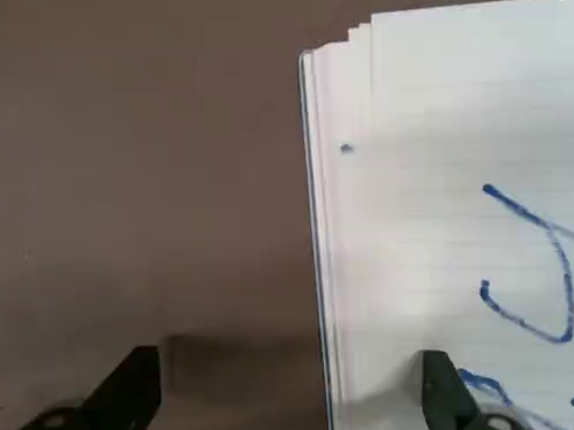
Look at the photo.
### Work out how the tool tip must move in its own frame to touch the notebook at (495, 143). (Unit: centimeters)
6 cm right, then 7 cm up, then 1 cm back

